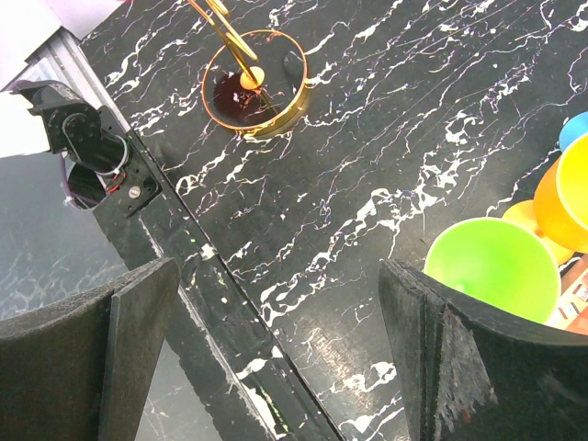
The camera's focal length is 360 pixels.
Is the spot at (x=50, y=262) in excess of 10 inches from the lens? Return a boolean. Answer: True
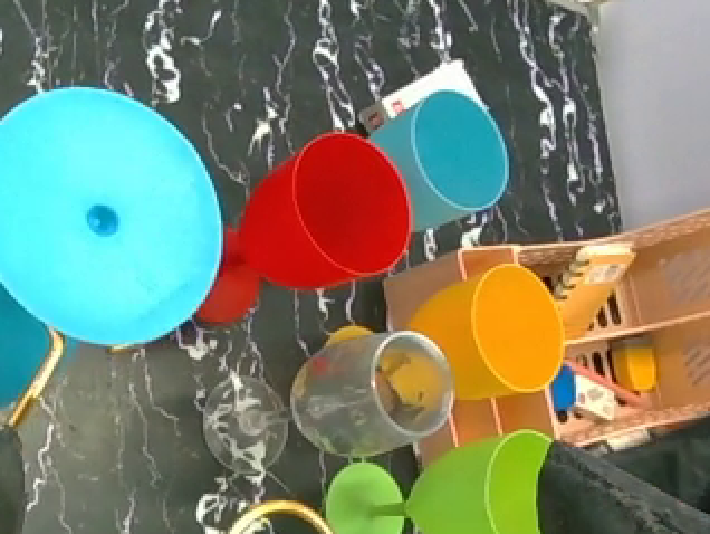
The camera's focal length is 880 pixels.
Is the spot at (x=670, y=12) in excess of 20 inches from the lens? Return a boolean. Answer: True
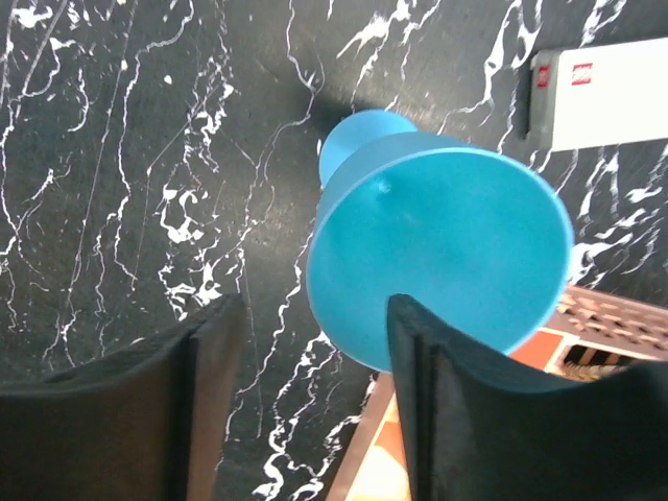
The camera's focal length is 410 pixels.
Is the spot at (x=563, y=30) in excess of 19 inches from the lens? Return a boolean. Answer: False
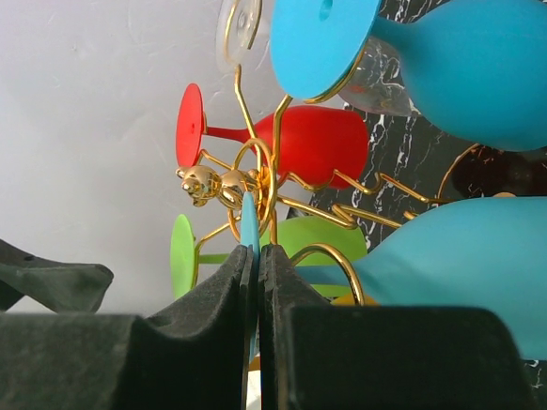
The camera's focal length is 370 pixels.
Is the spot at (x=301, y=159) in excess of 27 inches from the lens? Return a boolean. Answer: False
